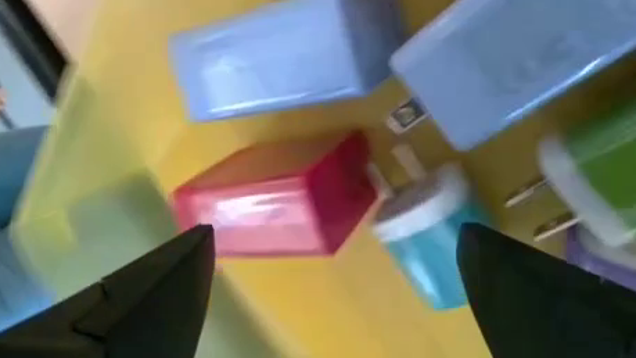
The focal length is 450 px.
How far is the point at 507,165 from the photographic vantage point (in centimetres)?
14.4

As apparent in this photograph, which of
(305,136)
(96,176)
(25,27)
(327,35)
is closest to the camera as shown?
(327,35)

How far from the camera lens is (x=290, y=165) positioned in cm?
13.9

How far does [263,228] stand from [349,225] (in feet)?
0.088

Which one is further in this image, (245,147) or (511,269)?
(245,147)

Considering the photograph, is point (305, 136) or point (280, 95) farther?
point (305, 136)

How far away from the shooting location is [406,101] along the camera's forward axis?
0.489ft

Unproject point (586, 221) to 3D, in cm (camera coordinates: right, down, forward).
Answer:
(6.5, 1.0, 11.2)

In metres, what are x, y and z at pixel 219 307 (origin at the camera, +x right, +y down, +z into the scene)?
(-0.053, 0.069, 0.241)

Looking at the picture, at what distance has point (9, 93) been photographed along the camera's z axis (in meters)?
1.615

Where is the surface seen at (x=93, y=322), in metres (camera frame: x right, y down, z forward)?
(-0.031, 0.020, 0.060)

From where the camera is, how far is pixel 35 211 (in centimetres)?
17.0

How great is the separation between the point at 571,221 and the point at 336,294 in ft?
0.355

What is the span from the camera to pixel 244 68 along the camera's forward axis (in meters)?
0.117

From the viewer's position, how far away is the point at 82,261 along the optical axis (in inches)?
7.41

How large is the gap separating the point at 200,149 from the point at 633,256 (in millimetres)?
162

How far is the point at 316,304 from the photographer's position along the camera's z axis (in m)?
0.211

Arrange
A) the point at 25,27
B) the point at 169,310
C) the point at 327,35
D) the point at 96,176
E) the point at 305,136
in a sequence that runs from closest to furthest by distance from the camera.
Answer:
the point at 169,310
the point at 327,35
the point at 305,136
the point at 96,176
the point at 25,27

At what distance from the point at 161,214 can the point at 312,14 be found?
0.522 feet

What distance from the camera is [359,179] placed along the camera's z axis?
15.1cm

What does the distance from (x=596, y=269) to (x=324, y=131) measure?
0.308ft

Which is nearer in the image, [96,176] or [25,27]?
[96,176]
